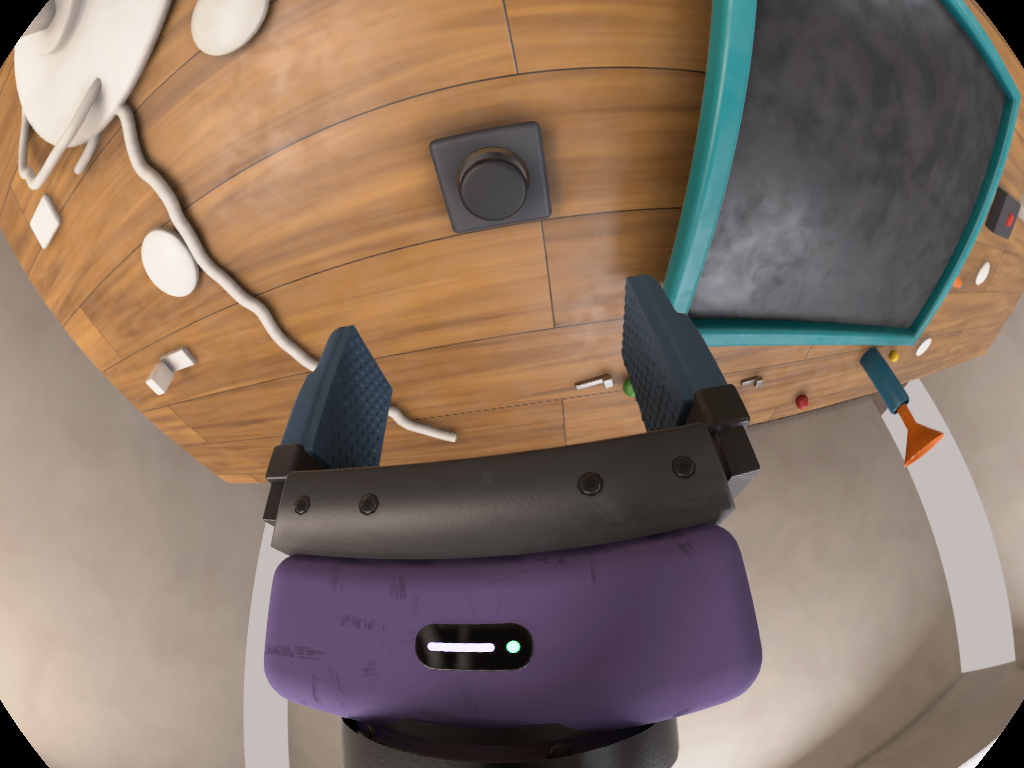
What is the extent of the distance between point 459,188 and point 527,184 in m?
0.058

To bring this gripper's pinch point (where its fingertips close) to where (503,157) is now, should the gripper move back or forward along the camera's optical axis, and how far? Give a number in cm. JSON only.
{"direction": "forward", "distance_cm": 11.4}

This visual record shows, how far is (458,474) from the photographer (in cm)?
6.8

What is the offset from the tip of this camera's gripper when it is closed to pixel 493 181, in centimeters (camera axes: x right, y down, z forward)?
(-0.7, -13.2, 10.8)

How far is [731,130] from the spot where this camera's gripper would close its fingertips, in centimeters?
24.0

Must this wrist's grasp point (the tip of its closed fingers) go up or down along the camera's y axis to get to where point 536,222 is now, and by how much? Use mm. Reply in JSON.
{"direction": "up", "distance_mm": 136}

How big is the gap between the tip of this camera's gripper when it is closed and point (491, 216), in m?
0.173

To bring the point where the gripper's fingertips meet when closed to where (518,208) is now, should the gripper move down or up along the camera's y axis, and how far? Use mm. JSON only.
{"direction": "up", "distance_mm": 118}

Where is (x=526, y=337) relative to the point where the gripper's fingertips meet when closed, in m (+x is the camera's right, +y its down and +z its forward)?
(0.024, -0.039, 0.303)

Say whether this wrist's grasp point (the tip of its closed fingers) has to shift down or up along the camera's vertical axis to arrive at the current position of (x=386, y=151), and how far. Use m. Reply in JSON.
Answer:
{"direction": "up", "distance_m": 0.183}

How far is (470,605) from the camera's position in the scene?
50 mm

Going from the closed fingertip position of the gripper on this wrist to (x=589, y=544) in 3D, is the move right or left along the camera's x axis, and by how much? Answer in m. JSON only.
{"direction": "right", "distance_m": 0.020}

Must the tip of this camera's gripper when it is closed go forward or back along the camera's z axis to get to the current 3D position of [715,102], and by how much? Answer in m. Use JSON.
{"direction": "forward", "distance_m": 0.040}

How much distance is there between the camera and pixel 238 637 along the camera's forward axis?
111.1cm

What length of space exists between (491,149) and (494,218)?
0.057 metres

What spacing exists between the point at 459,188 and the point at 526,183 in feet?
0.165

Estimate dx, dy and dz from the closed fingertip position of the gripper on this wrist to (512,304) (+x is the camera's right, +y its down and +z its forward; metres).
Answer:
(0.007, -0.071, 0.264)

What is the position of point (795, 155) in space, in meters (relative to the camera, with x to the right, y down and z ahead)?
(0.247, -0.199, 0.202)

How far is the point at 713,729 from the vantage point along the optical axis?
1.025 m

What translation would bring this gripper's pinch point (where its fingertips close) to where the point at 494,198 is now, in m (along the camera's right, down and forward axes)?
(-0.007, -0.123, 0.119)
